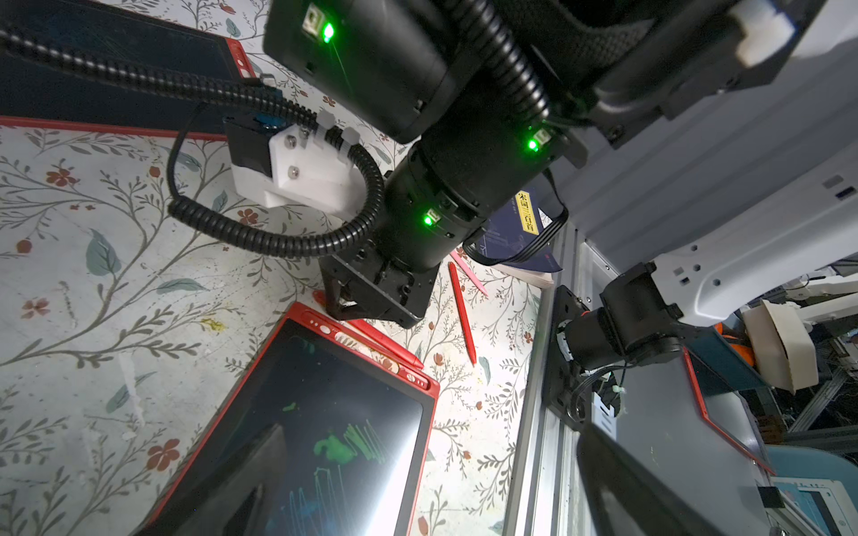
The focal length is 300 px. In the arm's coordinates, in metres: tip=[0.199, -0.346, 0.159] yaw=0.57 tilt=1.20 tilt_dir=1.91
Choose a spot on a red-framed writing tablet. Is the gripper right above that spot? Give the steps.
Red-framed writing tablet: at (325, 417)
Going straight down, the gripper lands at: (315, 479)
Error right in the picture: about -0.001 m
Error up in the picture: about 0.034 m
Picture right, in the arm's axes = (cos(yaw), sin(yaw)) = (cos(0.57), sin(0.57)) = (0.842, 0.540)
Picture up, in the arm's axes = (-sin(yaw), cos(yaw)) = (-0.540, 0.842)
Move = error right * picture right + error up * picture up = -0.001 * (0.842, 0.540) + 0.034 * (-0.540, 0.842) = (-0.019, 0.028) m
New position = tip + move = (0.199, -0.346) + (-0.019, 0.028) = (0.180, -0.318) m
Distance to move = sqrt((-0.019)^2 + 0.028^2) = 0.034 m
Lined up (within 0.02 m)? 0.034 >= 0.02, so no
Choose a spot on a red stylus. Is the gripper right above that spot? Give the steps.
Red stylus: at (372, 335)
Going straight down, the gripper lands at: (315, 479)
Error right in the picture: about 0.026 m
Error up in the picture: about 0.098 m
Picture right, in the arm's axes = (cos(yaw), sin(yaw)) = (cos(0.57), sin(0.57)) = (0.842, 0.540)
Picture up, in the arm's axes = (-sin(yaw), cos(yaw)) = (-0.540, 0.842)
Move = error right * picture right + error up * picture up = 0.026 * (0.842, 0.540) + 0.098 * (-0.540, 0.842) = (-0.031, 0.097) m
New position = tip + move = (0.199, -0.346) + (-0.031, 0.097) = (0.168, -0.249) m
Distance to move = sqrt((-0.031)^2 + 0.097^2) = 0.102 m
Lined up (within 0.02 m)? 0.102 >= 0.02, so no
